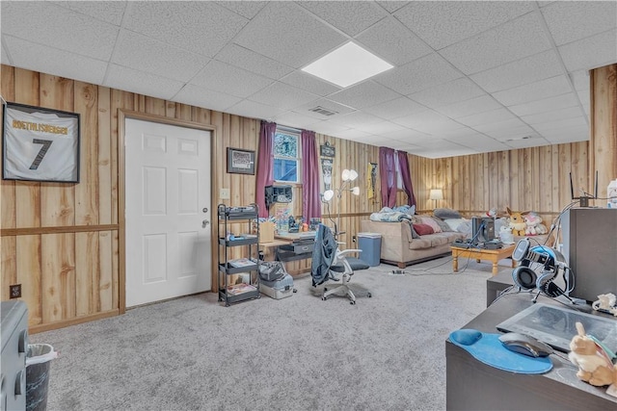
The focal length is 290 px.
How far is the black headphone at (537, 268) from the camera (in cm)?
121.1
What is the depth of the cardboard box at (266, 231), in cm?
393.2
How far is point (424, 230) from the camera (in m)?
5.684
